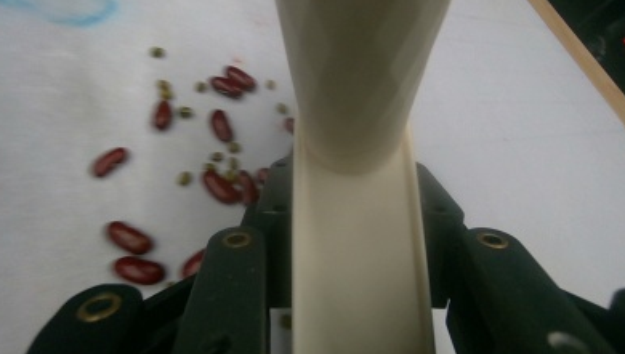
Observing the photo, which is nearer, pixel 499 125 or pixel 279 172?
pixel 279 172

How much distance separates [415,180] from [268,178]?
39 millimetres

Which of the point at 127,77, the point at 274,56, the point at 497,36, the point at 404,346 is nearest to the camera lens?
the point at 404,346

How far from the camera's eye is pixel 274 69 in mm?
181

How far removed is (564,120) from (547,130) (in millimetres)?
29

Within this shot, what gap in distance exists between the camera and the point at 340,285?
71mm

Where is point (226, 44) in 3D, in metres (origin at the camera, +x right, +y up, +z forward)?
(-0.044, 0.068, 0.179)

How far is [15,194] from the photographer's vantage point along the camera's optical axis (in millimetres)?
114

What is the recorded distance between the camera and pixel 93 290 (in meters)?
0.062

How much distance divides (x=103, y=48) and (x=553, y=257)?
0.243 metres

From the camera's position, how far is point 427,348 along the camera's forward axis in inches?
2.57

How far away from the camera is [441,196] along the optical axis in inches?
3.49

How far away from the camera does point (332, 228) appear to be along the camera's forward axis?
0.079 m

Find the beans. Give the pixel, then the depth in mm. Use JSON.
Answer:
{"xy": [218, 128], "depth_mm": 150}

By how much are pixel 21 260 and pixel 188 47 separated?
0.369 feet

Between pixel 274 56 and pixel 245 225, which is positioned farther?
pixel 274 56

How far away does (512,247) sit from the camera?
0.069 m

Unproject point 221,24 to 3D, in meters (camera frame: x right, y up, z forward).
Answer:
(-0.048, 0.081, 0.184)
